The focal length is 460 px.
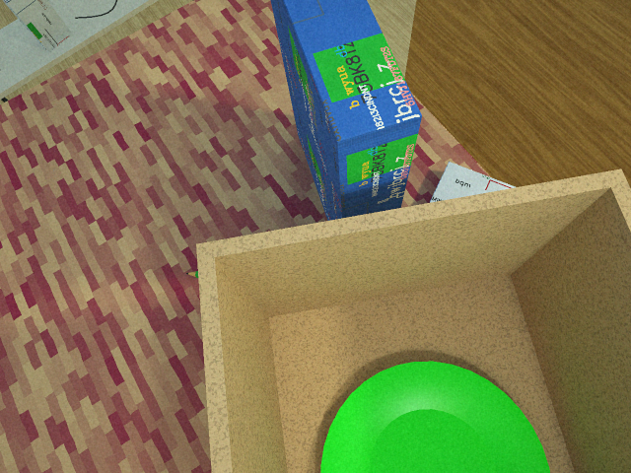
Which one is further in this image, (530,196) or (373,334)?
(373,334)

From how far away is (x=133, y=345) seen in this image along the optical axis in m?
0.52

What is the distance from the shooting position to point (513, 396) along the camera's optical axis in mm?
471

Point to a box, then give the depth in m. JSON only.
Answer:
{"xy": [347, 103], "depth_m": 0.288}

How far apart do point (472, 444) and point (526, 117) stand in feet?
2.35

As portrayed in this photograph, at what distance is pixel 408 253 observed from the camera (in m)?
0.38

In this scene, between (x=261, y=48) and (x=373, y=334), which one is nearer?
(x=373, y=334)

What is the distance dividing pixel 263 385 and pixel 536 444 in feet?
0.88

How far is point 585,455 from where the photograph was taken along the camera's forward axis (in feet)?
1.36

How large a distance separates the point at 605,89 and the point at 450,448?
629 mm

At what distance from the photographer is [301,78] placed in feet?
1.19

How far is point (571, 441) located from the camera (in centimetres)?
43.8

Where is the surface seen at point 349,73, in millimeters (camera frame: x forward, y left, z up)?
(296, -22, 105)

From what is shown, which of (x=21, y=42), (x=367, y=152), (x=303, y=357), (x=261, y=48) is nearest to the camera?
(x=367, y=152)

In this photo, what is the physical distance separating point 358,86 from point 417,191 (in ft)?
0.96

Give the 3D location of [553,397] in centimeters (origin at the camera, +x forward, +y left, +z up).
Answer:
(46.0, -23.9, -16.2)

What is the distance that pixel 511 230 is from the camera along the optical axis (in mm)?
365

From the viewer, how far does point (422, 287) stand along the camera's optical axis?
0.50 metres
